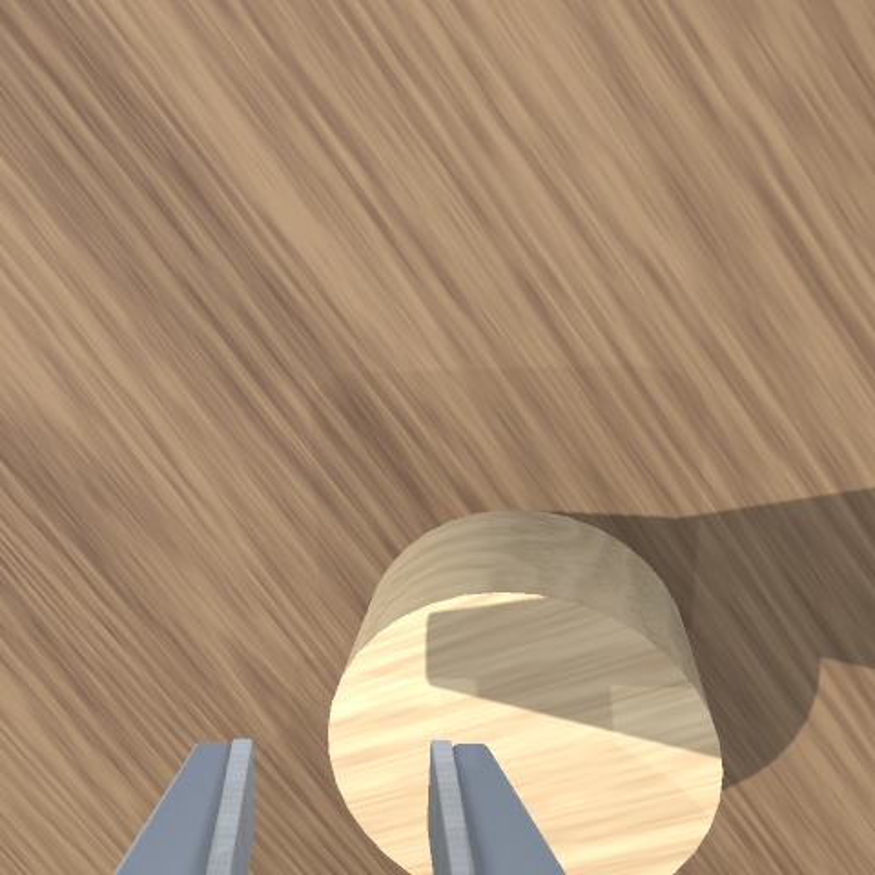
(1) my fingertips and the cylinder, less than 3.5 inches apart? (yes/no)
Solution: Yes.
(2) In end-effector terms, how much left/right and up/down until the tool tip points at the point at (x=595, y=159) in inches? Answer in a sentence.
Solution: Relative to where the gripper currently aims, the point at (x=595, y=159) lies 1.5 inches right and 2.8 inches up.
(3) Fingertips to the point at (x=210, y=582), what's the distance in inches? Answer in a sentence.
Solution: From the fingertips, the distance to the point at (x=210, y=582) comes to 2.8 inches.
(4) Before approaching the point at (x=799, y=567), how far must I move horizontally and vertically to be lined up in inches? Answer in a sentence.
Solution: Aligning the claw with the point at (x=799, y=567) in the end effector's frame takes 2.9 inches right and 0.3 inches up.
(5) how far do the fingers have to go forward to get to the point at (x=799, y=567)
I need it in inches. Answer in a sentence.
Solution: The remaining forward travel before the fingers are even with the point at (x=799, y=567) is 1.7 inches.
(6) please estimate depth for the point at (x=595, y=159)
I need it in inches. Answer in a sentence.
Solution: From the viewpoint of this photo, the point at (x=595, y=159) is 4.8 inches away.
